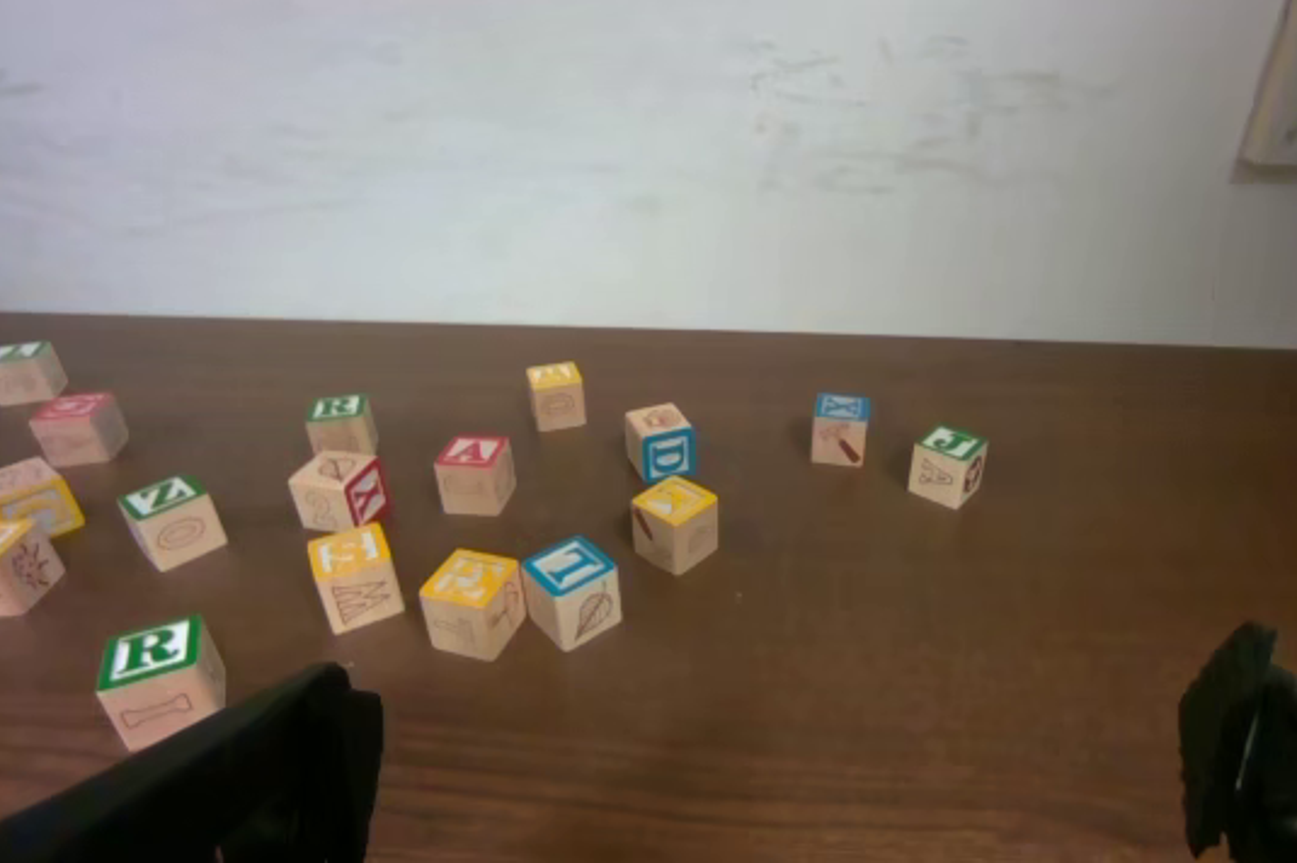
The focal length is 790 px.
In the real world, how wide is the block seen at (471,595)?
~4.4 cm

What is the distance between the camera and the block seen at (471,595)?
~32.1 cm

